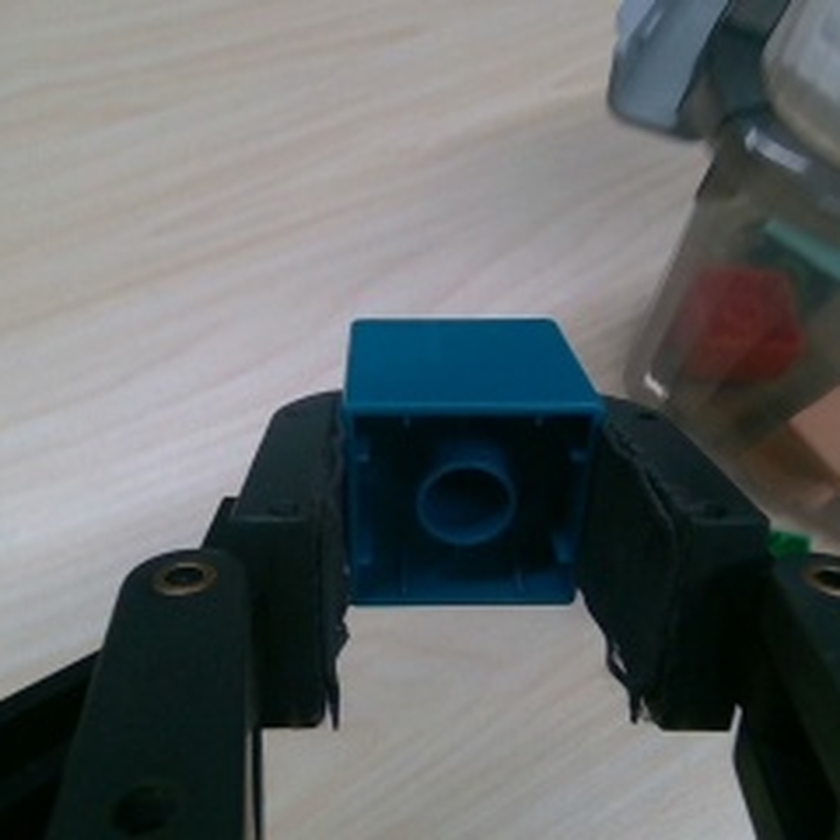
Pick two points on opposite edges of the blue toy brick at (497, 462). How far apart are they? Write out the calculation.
Physical size ≈ 3.0 cm
Edge pixels: (348, 462), (586, 462)
Size in pixels = 586 - 348 = 238 px
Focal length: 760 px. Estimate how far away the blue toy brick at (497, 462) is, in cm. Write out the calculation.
Distance = focal length * physical size / size in pixels = 760 * 3.0 / 238 = 9.6 cm
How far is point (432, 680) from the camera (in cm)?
21.6
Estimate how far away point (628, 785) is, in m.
0.206
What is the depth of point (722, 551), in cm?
7.4
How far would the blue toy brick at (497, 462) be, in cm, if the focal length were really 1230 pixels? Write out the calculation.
Distance = focal length * physical size / size in pixels = 1230 * 3.0 / 238 = 15.5 cm
